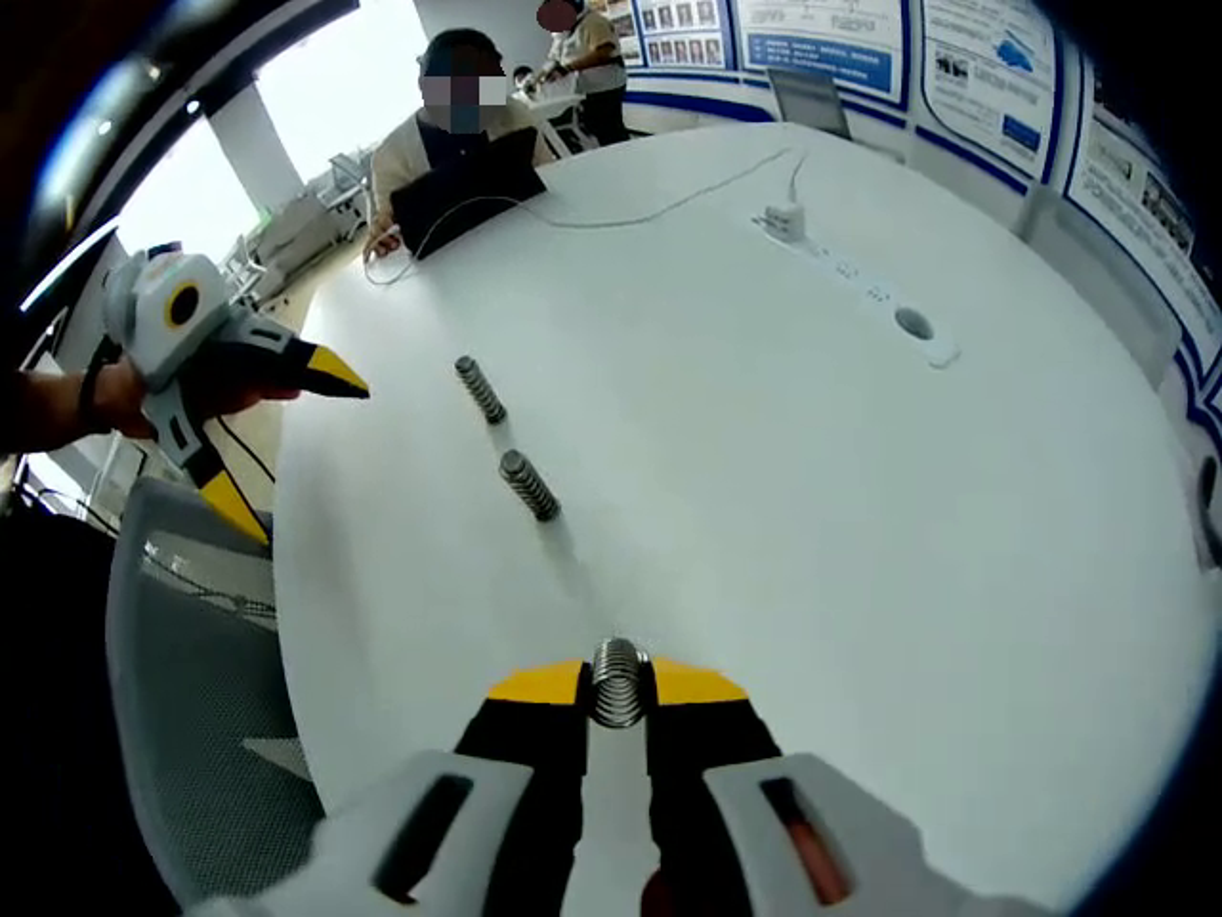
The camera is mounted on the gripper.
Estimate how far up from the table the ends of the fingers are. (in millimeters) 66 mm.
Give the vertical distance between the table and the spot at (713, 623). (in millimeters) 0 mm.
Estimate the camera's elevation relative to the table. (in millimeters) 205 mm.
